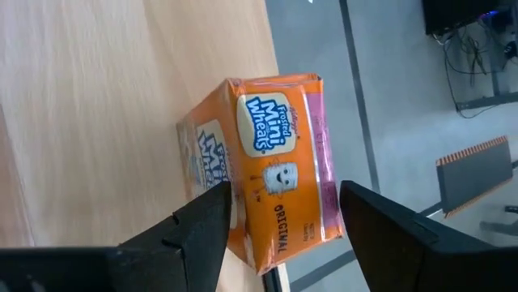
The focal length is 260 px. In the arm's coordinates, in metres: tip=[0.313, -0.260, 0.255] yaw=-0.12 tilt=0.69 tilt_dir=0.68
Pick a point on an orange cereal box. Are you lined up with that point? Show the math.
Orange cereal box: pixel (274, 162)
Where the gripper would land, going straight down: (289, 190)
Offset right in the picture ≈ -0.015 m
Offset up in the picture ≈ 0.010 m
Picture right, in the arm's axes = (cos(yaw), sin(yaw)) = (cos(-0.12), sin(-0.12)) = (0.993, -0.120)
Picture up, in the arm's axes = (-sin(yaw), cos(yaw)) = (0.120, 0.993)
Move = offset right * picture right + offset up * picture up = -0.015 * (0.993, -0.120) + 0.010 * (0.120, 0.993) = (-0.014, 0.012) m
New position = tip + move = (0.313, -0.260) + (-0.014, 0.012) = (0.299, -0.248) m
Length of the move = sqrt((-0.014)^2 + 0.012^2) = 0.018 m
Lined up (within 0.02 m)? 0.018 < 0.02, so yes
